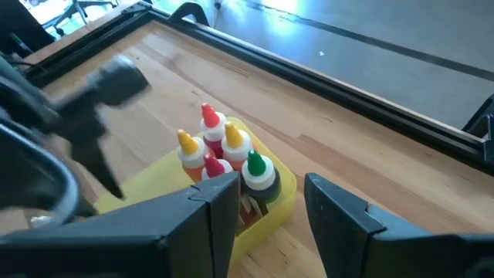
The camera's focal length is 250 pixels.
Query: Should the gripper translate right or left in the image frame to increase separation from the yellow tray at 155,185?
Result: Right
Query: Should the robot shift its gripper right or left to close the space between the gripper and the bottle at 193,150?
Result: Left
Query: In this image, which way should the gripper move vertically to get closer to the yellow tray at 155,185? Answer up or down.
Result: Down
